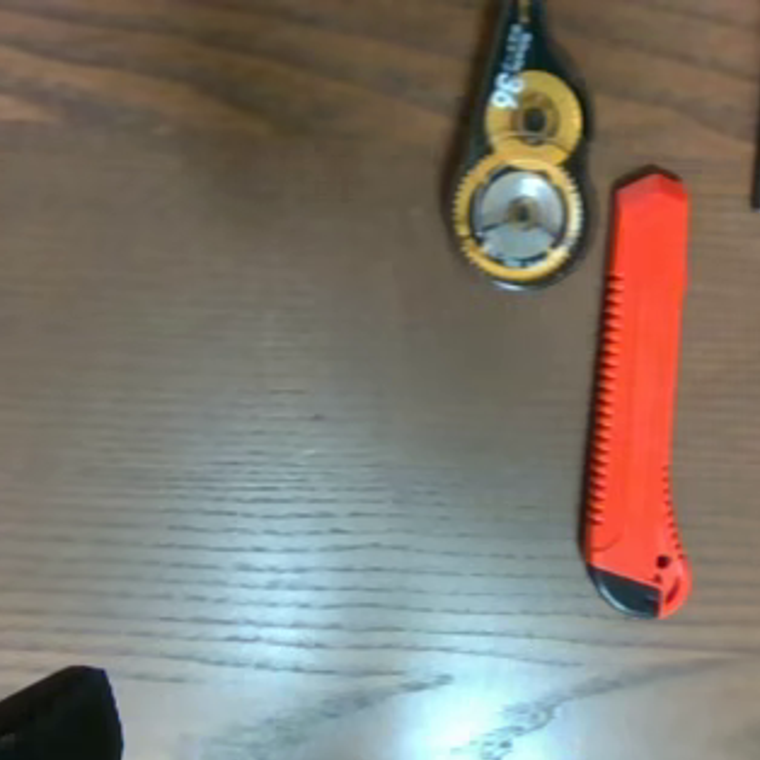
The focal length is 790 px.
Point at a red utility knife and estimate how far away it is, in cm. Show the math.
Location: (632, 553)
Edges: (634, 182), (636, 616)
Size in the image = sqrt((636 - 634)**2 + (616 - 182)**2) = 434 px
Physical size ~ 14.5 cm
Depth = focal length * physical size / size in the image = 790 * 14.5 / 434 = 26.4 cm
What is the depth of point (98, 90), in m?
0.229
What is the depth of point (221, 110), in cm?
23.5
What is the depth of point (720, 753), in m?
0.310
